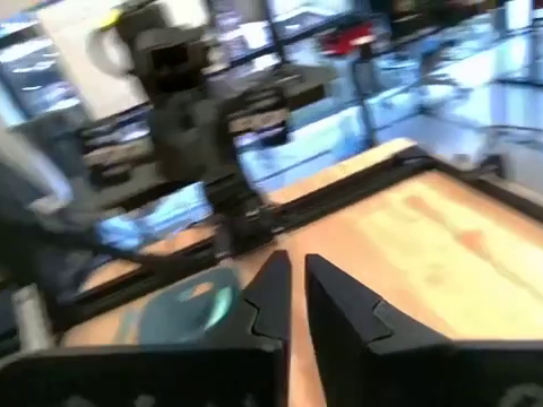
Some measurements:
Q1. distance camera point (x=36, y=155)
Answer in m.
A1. 2.156 metres.

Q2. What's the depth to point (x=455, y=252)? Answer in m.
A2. 0.485 metres.

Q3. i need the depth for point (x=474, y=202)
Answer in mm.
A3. 559 millimetres.

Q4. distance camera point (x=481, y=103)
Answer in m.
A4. 2.940 metres.

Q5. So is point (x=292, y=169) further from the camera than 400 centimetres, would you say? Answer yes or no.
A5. No.

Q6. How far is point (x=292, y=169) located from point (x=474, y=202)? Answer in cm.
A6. 249.1 centimetres.

